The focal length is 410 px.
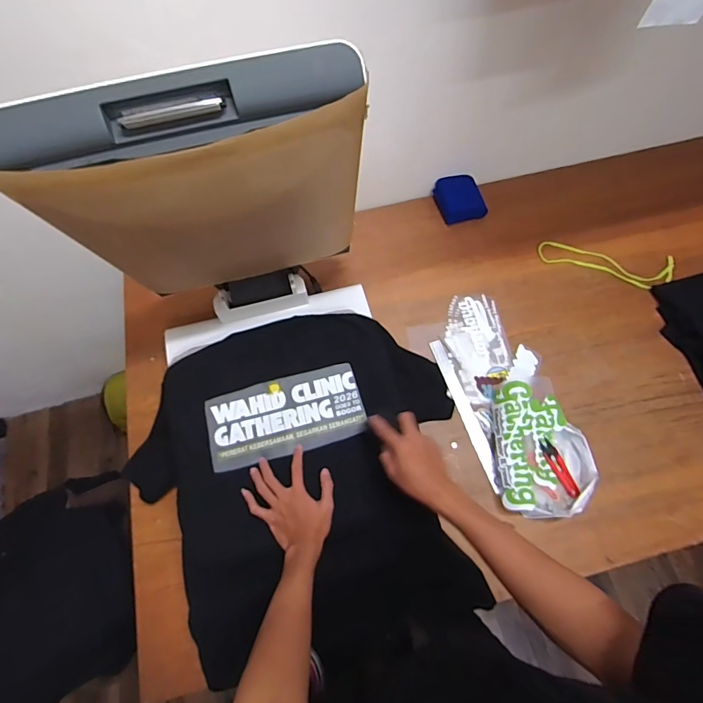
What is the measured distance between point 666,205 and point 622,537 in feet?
2.737

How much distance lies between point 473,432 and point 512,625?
339mm

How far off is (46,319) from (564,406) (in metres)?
1.829

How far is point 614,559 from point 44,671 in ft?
3.866

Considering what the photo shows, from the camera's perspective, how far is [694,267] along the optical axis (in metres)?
1.044

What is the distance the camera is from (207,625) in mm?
660

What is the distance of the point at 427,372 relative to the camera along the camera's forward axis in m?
0.881

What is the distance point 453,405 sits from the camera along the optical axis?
0.854 metres

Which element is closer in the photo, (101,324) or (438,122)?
(438,122)

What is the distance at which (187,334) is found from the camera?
2.792ft

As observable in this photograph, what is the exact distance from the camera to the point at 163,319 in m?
0.930

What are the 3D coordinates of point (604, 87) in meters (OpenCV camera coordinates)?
(0.563, -0.586, 0.917)

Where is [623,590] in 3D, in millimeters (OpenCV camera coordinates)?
(931, 818, 1411)

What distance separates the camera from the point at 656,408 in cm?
85.5

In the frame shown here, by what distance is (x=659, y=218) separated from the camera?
1053 mm

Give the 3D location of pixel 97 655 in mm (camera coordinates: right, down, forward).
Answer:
(-565, 676, 917)

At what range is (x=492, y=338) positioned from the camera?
0.911 meters

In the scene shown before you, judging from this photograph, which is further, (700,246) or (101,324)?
(101,324)

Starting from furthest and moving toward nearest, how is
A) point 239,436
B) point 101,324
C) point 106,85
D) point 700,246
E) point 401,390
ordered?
point 101,324 → point 700,246 → point 401,390 → point 239,436 → point 106,85

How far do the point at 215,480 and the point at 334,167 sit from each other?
0.537 metres

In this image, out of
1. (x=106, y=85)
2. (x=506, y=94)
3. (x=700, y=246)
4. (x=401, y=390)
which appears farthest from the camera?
(x=700, y=246)

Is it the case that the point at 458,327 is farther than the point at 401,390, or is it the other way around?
the point at 458,327

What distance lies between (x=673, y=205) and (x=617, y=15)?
1.606 ft
